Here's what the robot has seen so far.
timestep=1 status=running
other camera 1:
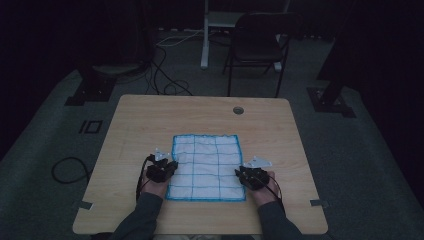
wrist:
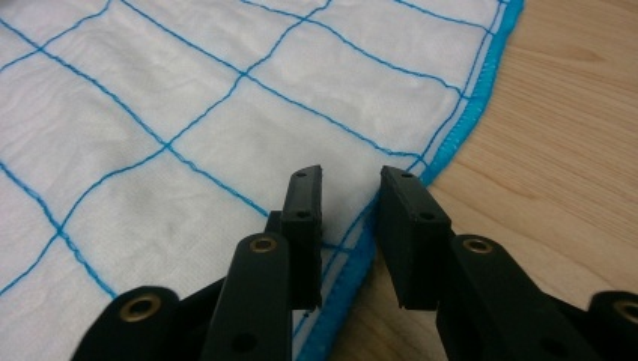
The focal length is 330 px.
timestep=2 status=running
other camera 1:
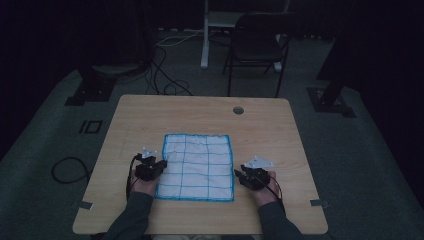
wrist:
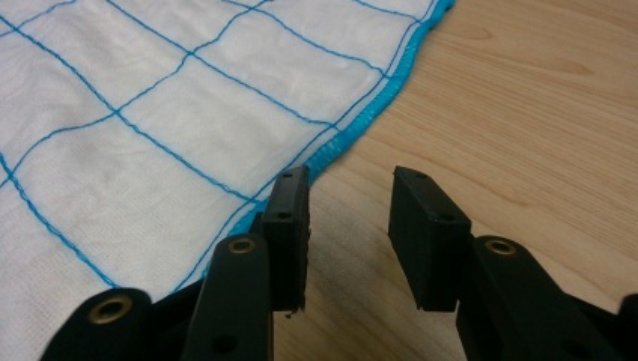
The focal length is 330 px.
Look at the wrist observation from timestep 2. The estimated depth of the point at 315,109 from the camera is 14.9cm.
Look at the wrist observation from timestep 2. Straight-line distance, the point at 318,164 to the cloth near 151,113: 8.1cm.
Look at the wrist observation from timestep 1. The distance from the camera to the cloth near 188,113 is 14.0cm.
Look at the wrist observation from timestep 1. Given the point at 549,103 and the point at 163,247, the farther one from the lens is the point at 549,103.
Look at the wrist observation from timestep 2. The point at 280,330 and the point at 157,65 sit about 14.0cm from each other.
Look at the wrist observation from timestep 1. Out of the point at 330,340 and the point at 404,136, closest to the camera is the point at 330,340.
